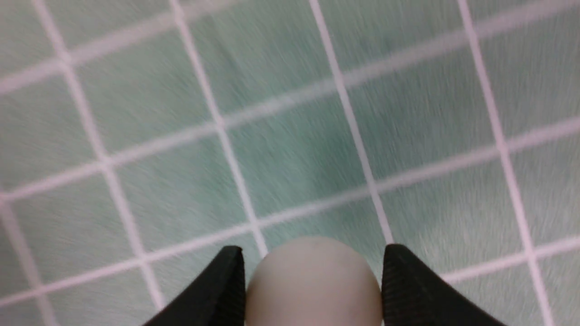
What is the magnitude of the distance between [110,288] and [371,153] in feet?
0.38

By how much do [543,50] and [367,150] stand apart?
0.07m

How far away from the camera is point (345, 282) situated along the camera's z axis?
11.3 centimetres

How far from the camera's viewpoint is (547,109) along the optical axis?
143mm

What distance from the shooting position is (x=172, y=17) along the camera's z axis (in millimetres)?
148

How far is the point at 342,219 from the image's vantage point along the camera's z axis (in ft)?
0.50

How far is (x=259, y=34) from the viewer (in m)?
0.15

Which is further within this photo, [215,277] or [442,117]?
[442,117]

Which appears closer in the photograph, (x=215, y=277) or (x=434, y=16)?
(x=215, y=277)

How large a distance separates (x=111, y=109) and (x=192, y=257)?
64mm

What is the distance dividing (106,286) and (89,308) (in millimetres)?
12

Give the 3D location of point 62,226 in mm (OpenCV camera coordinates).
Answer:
(-92, 22, 162)

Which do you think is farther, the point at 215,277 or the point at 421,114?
the point at 421,114

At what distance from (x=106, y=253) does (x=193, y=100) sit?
7.0 centimetres

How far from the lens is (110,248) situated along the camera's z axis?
6.35 inches

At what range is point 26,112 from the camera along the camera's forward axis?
0.514ft

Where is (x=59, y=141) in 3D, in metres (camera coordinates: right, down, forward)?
(-0.091, -0.011, 0.157)

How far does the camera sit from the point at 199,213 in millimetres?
157

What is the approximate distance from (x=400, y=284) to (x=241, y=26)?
0.336 feet

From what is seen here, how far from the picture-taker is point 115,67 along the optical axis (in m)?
0.15

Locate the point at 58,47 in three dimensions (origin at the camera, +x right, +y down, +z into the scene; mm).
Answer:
(-89, -46, 152)
